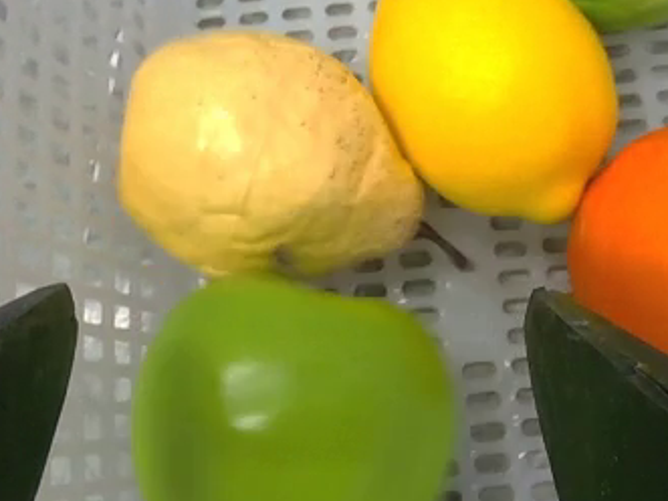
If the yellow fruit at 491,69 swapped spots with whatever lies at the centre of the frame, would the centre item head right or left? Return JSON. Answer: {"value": "right"}
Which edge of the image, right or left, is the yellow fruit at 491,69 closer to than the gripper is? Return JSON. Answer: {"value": "right"}
